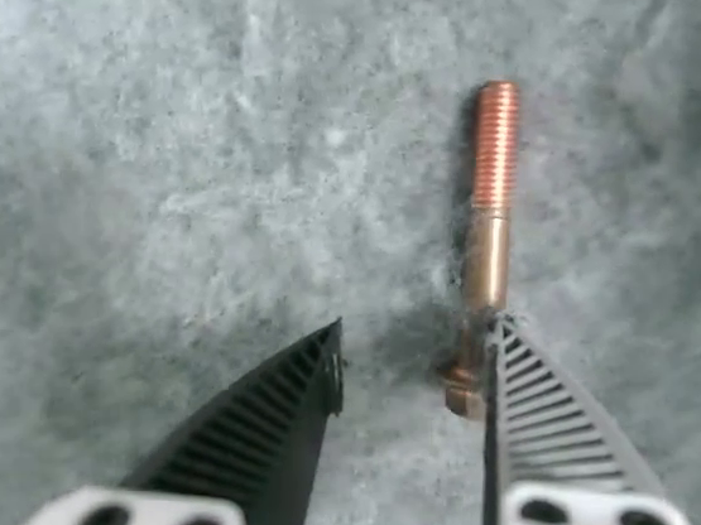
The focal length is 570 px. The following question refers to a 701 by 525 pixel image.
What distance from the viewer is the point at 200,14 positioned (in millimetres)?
130

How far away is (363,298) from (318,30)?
0.06 metres

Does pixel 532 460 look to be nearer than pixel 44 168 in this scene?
Yes

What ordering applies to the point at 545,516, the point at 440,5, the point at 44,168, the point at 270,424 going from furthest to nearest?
the point at 44,168 > the point at 440,5 > the point at 270,424 > the point at 545,516

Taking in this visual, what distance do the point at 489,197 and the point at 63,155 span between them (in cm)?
10.2

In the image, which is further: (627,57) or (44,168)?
(44,168)

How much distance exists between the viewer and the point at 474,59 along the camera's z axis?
0.12 meters

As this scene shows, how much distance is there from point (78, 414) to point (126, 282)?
0.129 feet

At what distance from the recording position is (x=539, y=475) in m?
0.08

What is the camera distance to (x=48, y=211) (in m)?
0.14

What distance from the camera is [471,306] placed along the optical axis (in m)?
0.13

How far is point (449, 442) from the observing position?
5.42 inches

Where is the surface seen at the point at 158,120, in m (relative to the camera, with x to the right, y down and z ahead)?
(-0.045, -0.033, 0.136)

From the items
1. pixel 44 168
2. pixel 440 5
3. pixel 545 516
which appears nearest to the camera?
pixel 545 516

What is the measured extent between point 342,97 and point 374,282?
0.140 ft

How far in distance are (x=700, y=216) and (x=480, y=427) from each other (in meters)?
0.07

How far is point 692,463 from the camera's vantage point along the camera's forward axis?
0.425 ft

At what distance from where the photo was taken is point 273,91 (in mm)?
130

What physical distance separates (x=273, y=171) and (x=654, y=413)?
0.340 ft

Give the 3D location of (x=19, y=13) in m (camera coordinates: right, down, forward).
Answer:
(-0.079, -0.059, 0.137)

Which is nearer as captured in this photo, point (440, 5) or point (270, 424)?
point (270, 424)

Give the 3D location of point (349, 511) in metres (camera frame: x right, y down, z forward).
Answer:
(0.000, 0.063, 0.145)

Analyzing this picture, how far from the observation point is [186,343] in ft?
0.47
